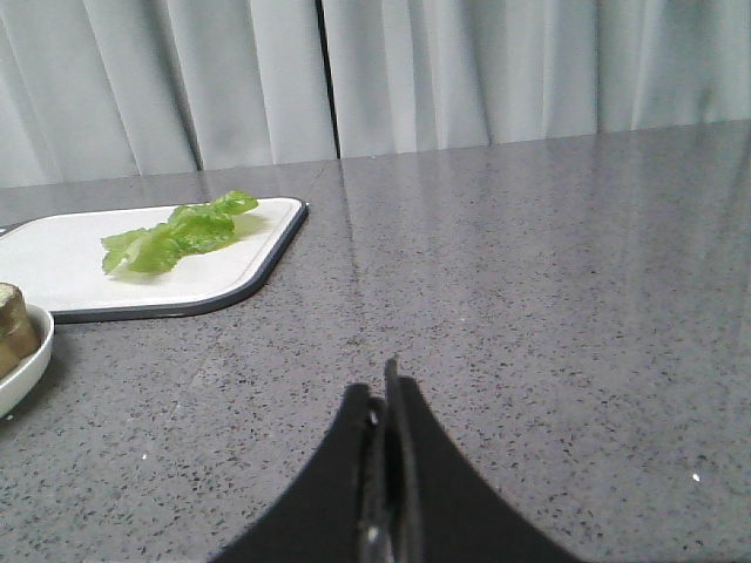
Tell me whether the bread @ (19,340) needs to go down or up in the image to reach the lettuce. Up.
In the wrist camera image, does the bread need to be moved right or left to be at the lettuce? Right.
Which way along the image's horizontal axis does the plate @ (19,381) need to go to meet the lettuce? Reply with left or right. Right.
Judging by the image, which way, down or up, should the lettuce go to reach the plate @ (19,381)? Down.
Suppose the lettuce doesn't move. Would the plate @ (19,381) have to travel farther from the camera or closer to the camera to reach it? Farther.
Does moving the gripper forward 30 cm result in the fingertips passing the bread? Yes.
